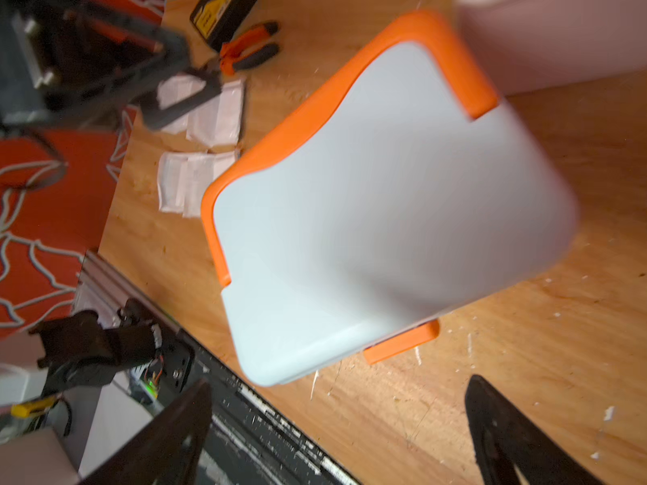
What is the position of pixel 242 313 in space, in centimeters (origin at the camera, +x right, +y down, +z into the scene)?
(-5.4, 4.5, 18.8)

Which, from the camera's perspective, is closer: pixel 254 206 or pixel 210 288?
pixel 254 206

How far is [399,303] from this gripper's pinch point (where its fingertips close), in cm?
5.7

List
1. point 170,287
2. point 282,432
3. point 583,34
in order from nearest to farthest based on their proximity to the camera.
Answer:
point 583,34 → point 282,432 → point 170,287

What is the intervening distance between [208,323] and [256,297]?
0.29m

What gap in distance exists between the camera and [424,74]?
139 mm

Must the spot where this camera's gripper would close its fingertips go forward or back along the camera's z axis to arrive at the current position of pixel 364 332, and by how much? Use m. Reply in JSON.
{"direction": "forward", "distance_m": 0.050}

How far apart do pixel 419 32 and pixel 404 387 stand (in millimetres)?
286

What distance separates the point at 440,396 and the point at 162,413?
26.3 cm

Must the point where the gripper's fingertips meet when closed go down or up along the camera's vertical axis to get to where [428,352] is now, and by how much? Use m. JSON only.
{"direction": "down", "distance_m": 0.056}

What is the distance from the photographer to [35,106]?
0.483ft

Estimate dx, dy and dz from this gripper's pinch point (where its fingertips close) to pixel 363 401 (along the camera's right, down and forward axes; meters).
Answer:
(0.038, 0.116, 0.207)

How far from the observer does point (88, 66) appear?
16.1cm

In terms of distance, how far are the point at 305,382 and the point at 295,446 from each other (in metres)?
0.07

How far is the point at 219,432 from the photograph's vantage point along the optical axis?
403mm

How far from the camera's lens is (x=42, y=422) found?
652 millimetres

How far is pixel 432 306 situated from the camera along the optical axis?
0.434 feet

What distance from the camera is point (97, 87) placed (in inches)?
6.11

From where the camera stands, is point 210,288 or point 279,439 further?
point 210,288

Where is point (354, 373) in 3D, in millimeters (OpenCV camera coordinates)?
(36, 139, 311)

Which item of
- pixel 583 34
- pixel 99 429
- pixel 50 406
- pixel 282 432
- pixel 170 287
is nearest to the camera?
pixel 583 34

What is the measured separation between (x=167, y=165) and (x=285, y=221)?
0.43 meters

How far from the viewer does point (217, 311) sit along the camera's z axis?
42.6 centimetres

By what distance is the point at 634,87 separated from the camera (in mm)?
208

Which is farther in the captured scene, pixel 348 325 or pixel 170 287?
pixel 170 287

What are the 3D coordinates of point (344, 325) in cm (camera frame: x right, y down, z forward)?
(1.2, 4.3, 15.1)
